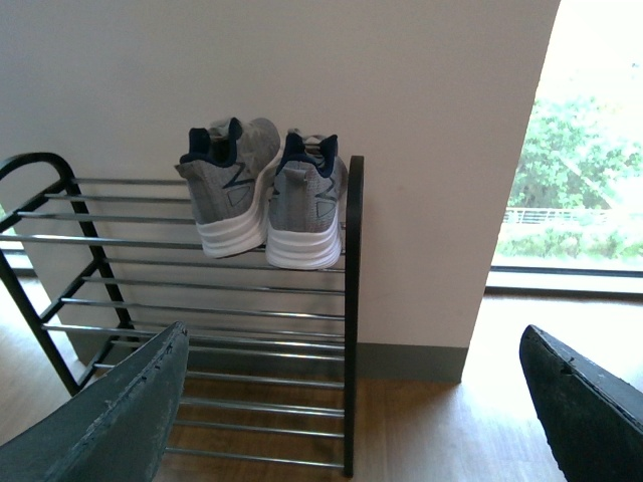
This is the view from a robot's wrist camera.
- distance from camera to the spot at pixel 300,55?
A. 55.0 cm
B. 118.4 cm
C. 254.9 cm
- A
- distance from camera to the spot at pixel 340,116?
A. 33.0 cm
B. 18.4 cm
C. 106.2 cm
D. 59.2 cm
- D
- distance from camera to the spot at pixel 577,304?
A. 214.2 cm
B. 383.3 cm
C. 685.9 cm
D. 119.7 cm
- D
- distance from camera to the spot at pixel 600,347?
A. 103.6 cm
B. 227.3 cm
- A
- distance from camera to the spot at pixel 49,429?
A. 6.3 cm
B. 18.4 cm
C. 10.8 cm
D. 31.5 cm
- A
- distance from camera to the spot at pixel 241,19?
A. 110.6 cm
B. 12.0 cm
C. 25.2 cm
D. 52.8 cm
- D
